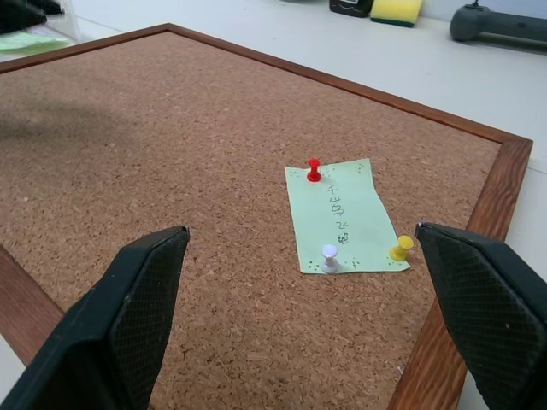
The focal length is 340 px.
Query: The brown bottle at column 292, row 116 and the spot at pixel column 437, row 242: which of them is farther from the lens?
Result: not in frame
Query: depth from camera for the spot at pixel column 202, row 266
In mm, please.
Result: 146
Query: the spot at pixel column 216, row 167 or the spot at pixel column 185, row 101 nearer to camera
Result: spot at pixel column 216, row 167
Query: which one closer to camera, the spot at pixel column 288, row 361 or the pale green paper note at column 342, row 218?
Result: spot at pixel column 288, row 361
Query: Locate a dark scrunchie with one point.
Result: not visible
